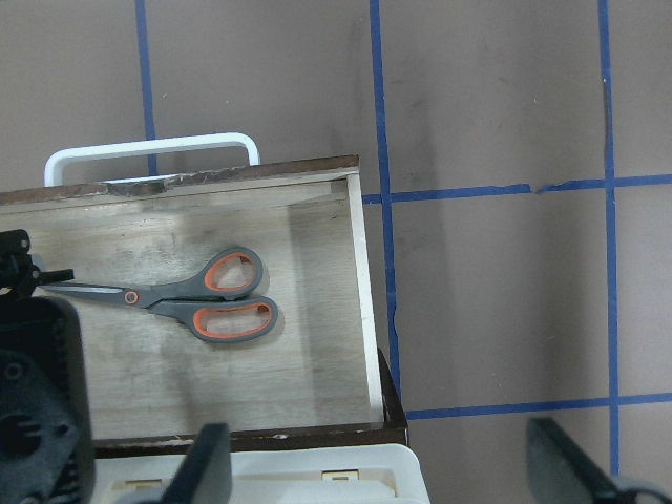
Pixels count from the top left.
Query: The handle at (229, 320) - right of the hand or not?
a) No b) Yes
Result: a
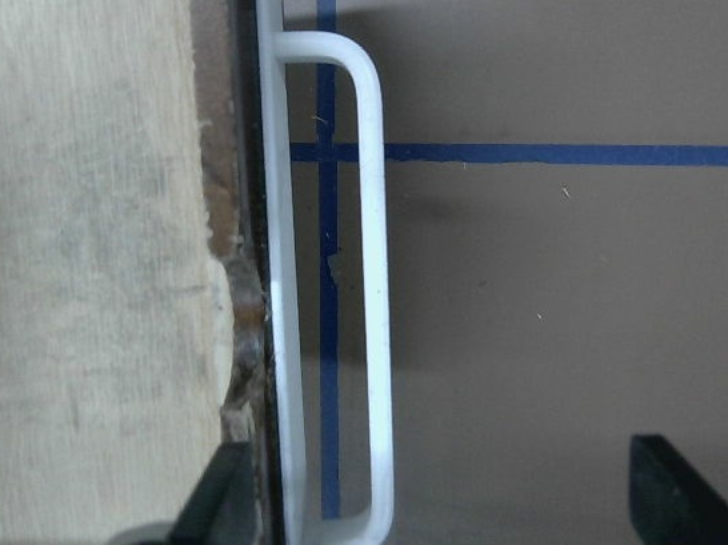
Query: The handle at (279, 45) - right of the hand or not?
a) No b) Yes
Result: a
